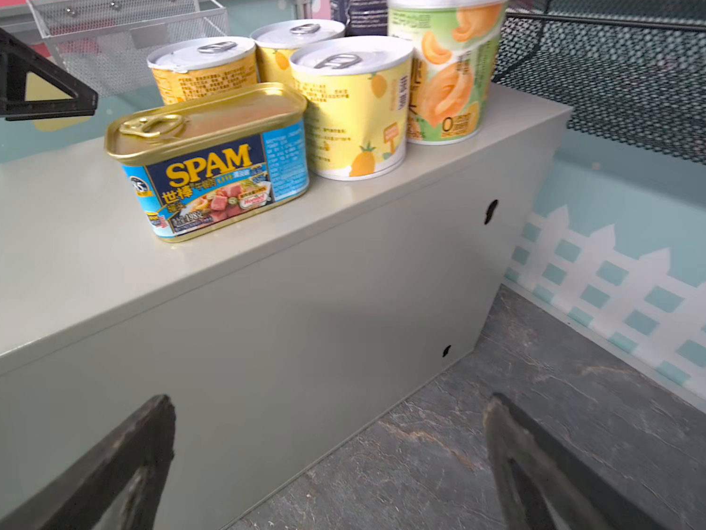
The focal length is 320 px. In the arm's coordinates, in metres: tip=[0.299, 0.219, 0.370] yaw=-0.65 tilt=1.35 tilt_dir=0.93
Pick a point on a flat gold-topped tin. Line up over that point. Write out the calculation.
Flat gold-topped tin: at (216, 162)
Spot straight below the gripper: (326, 433)
Error right in the image ≈ -0.053 m
Error up in the image ≈ 0.104 m
Image right, in the arm's axes = (cos(yaw), sin(yaw)) = (cos(-0.65), sin(-0.65)) = (0.796, -0.605)
Image up, in the arm's axes = (-sin(yaw), cos(yaw)) = (0.605, 0.796)
Move = error right × image right + error up × image up = -0.053 × (0.796, -0.605) + 0.104 × (0.605, 0.796) = (0.021, 0.115) m
Target = tip + move = (0.299, 0.219) + (0.021, 0.115) = (0.320, 0.334) m
Length of the move = √(0.021² + 0.115²) = 0.117 m
Lined up before the move (within 0.02 m)? 0.117 ≥ 0.02, so no
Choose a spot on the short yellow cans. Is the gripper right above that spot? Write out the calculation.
Short yellow cans: at (353, 113)
Spot straight below the gripper: (326, 433)
Error right in the image ≈ 0.018 m
Error up in the image ≈ 0.138 m
Image right, in the arm's axes = (cos(yaw), sin(yaw)) = (cos(-0.65), sin(-0.65)) = (0.796, -0.605)
Image up, in the arm's axes = (-sin(yaw), cos(yaw)) = (0.605, 0.796)
Move = error right × image right + error up × image up = 0.018 × (0.796, -0.605) + 0.138 × (0.605, 0.796) = (0.098, 0.099) m
Target = tip + move = (0.299, 0.219) + (0.098, 0.099) = (0.397, 0.318) m
Length of the move = √(0.098² + 0.099²) = 0.139 m
Lined up (within 0.02 m)? 0.139 ≥ 0.02, so no
